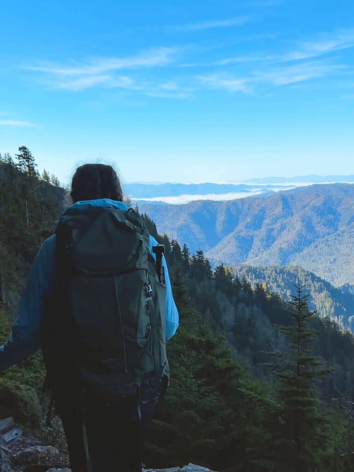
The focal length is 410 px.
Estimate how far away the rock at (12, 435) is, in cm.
497.3
